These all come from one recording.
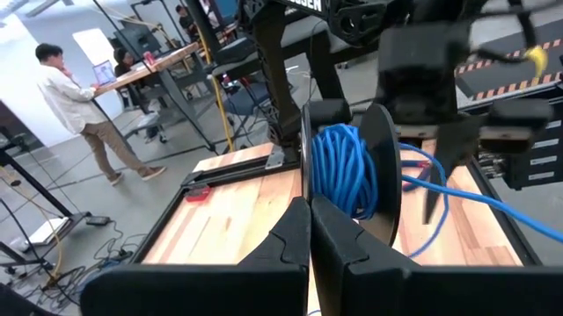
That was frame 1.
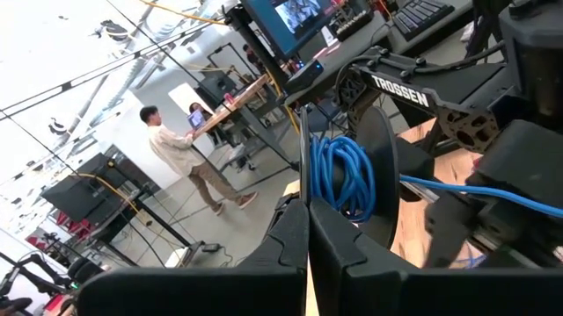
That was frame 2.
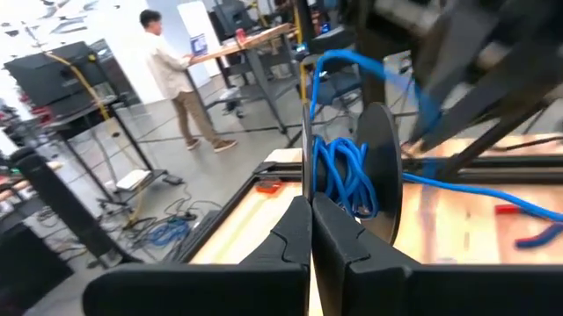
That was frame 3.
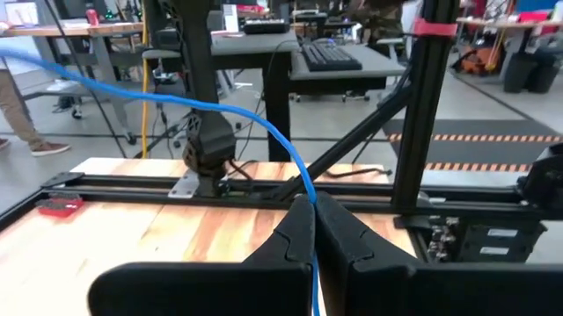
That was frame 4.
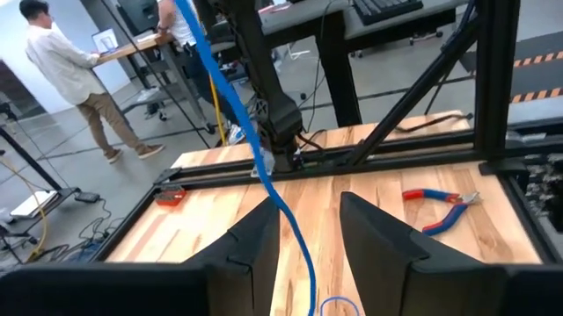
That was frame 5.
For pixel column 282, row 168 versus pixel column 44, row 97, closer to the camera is pixel column 282, row 168.
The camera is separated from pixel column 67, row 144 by 393 centimetres.
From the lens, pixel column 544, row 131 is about 47 centimetres away.
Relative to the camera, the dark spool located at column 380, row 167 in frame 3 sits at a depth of 12 centimetres.
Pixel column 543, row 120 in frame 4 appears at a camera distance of 273 centimetres.
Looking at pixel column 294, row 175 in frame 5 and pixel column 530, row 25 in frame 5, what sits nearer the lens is pixel column 294, row 175 in frame 5.
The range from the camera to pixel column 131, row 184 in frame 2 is 266 centimetres.
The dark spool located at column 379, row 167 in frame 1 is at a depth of 13 centimetres.
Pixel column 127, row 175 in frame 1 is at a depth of 344 centimetres.
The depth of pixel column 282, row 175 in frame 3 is 81 centimetres.
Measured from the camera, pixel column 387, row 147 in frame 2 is 13 centimetres away.
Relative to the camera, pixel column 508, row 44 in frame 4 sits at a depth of 372 centimetres.
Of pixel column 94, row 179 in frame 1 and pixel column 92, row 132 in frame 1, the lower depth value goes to pixel column 92, row 132 in frame 1.
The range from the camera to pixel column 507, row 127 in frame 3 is 48 centimetres.
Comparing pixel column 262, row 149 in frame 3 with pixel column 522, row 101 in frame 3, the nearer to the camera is pixel column 522, row 101 in frame 3.
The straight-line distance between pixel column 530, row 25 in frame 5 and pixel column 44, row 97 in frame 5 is 623 centimetres.
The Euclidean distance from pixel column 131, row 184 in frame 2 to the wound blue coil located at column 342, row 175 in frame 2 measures 292 centimetres.
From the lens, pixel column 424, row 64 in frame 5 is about 258 centimetres away.
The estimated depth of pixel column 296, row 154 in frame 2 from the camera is 335 centimetres.
